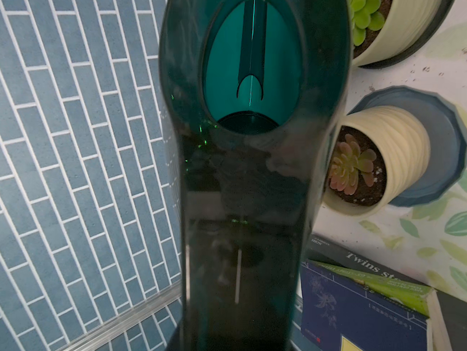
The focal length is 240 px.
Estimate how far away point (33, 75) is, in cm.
47.9
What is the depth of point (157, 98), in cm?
61.7
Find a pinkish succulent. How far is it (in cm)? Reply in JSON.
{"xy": [350, 163], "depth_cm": 27.0}
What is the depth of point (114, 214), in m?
0.60
